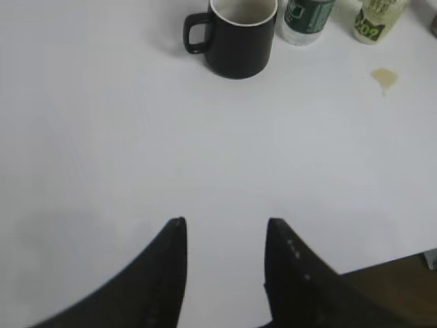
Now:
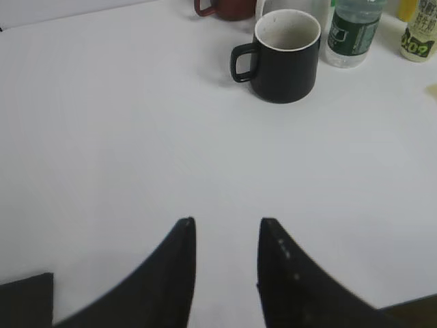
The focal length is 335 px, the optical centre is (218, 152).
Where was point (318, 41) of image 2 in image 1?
[274, 16]
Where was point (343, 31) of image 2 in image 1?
[300, 8]
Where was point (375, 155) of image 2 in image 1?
[321, 137]
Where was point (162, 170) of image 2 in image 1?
[108, 145]
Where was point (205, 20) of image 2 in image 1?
out of view
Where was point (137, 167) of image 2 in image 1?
[79, 141]
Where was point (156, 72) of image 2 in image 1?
[101, 35]
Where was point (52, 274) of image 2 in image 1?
out of view
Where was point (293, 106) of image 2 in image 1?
[246, 82]
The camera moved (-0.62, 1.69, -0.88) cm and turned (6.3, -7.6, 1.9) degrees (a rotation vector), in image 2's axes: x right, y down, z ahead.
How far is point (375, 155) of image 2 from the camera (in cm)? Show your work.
Match in image 1: (321, 137)
Lens distortion: small
Without the rotation = (321, 137) rotated by (-6.3, 7.6, -1.9) degrees = (372, 170)
Parallax in y = 170 − 155 = 15 px
Pixels from centre = 170 − 152 = 18 px
Depth = (focal length × move down − pixels from centre × move ahead) ÷ parallax = (335 × 1.69 − 18 × (-0.88)) ÷ 15 = (566.15 − (-15.84)) ÷ 15 = 581.99 ÷ 15 = 38.8 cm
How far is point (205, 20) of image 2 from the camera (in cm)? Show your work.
Match in image 1: out of view, so can't triangulate
Depth ≈ 57.2 cm
